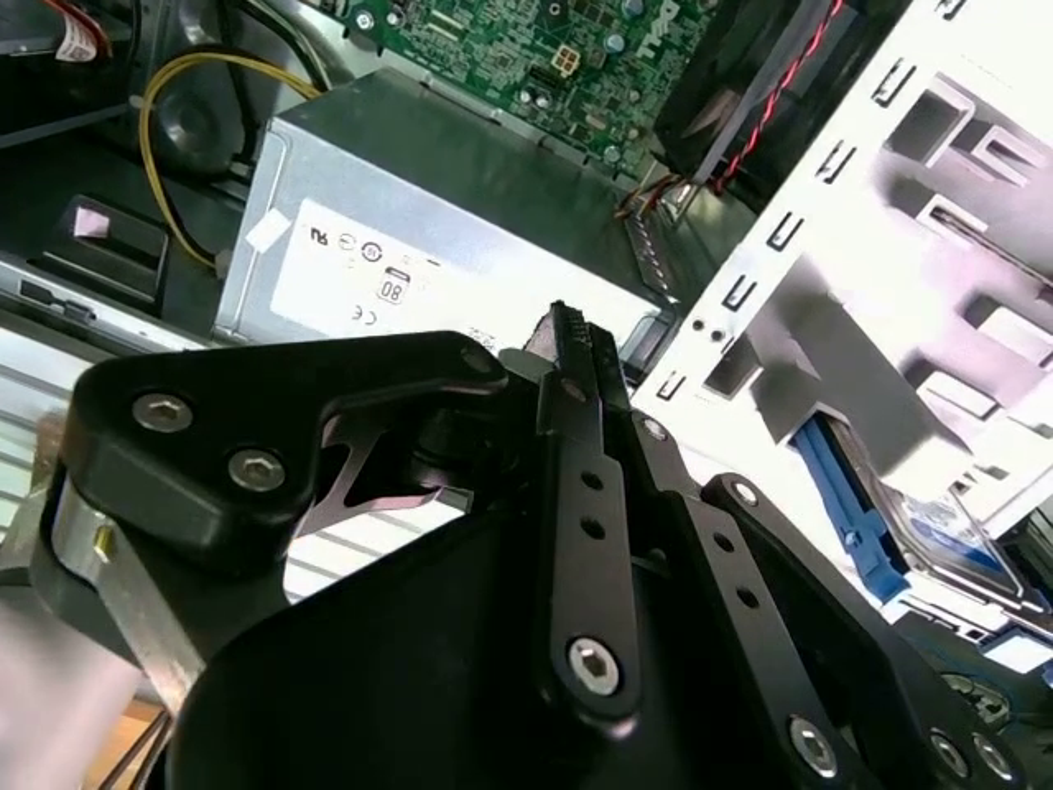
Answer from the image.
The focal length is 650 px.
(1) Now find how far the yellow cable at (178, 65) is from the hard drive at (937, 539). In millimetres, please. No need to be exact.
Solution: distance from the hard drive at (937, 539) to the yellow cable at (178, 65) is roughly 409 millimetres
